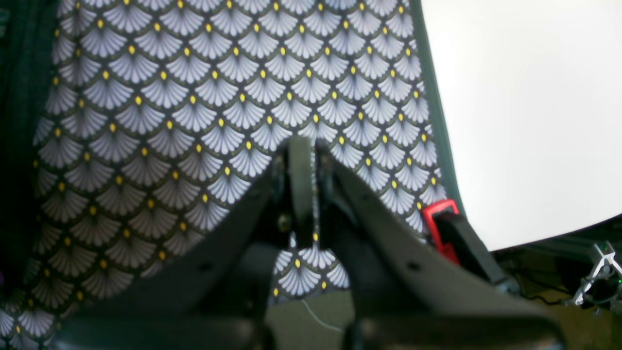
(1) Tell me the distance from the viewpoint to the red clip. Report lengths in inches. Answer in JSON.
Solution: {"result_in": 9.1}
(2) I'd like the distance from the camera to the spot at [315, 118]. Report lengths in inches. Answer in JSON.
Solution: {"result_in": 8.9}
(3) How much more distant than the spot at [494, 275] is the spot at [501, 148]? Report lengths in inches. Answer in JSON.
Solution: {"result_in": 2.3}
